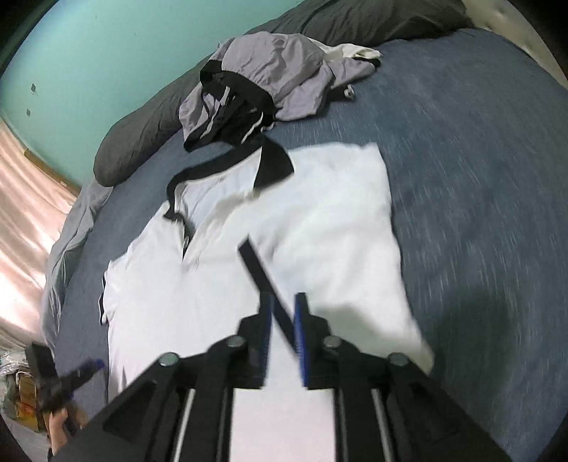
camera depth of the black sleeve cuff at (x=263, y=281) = 7.5 in
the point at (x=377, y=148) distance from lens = 8.2 in
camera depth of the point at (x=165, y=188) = 18.2 in
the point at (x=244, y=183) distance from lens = 11.9 in
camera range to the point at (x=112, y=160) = 29.9 in
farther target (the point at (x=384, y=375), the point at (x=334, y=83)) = The point at (x=334, y=83)
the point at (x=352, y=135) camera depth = 10.4 in
